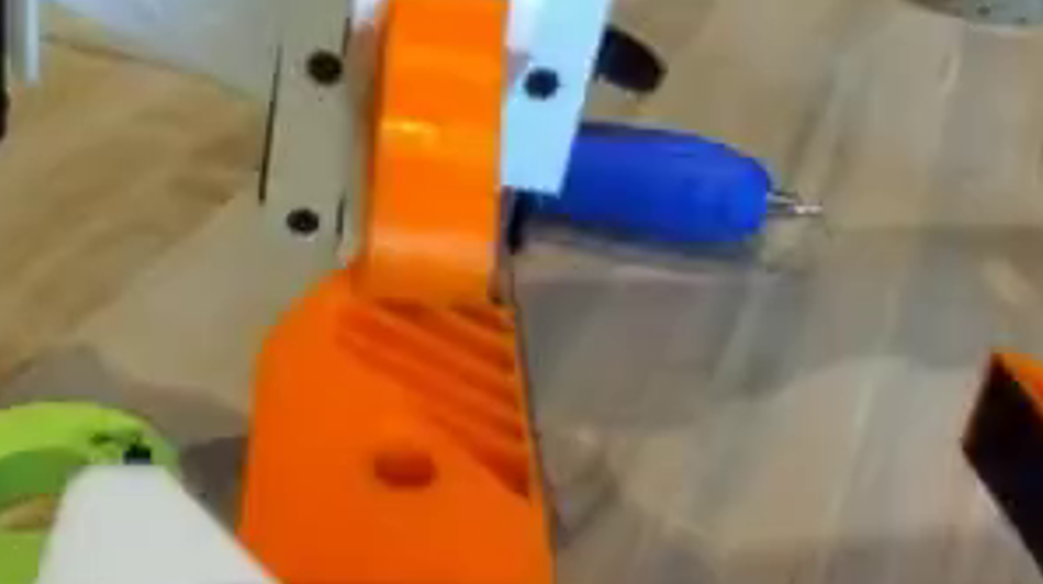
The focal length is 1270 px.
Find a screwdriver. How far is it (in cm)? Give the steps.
Pixel: (663, 183)
Edge pixels: (672, 242), (692, 135)
Span in pixels = √((692 − 672)² + (242 − 135)²) = 109 px
Actual span ≈ 4.5 cm
Distance = focal length × actual span / span in pixels = 1270 × 4.5 / 109 = 52.4 cm
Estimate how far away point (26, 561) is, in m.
0.360
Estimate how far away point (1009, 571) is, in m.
0.390
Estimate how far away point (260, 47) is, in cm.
30.1
